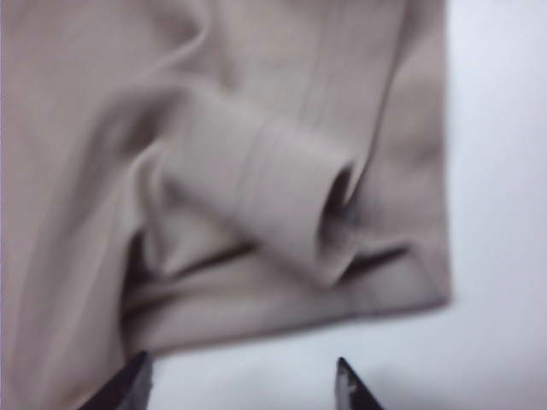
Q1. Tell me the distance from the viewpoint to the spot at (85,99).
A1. Roughly 165 mm from the viewpoint.

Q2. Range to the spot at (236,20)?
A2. 146 mm from the camera.

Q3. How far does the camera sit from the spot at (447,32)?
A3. Estimated at 125 mm.

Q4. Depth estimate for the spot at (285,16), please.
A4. 141 mm from the camera.

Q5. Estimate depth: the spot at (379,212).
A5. Around 126 mm.

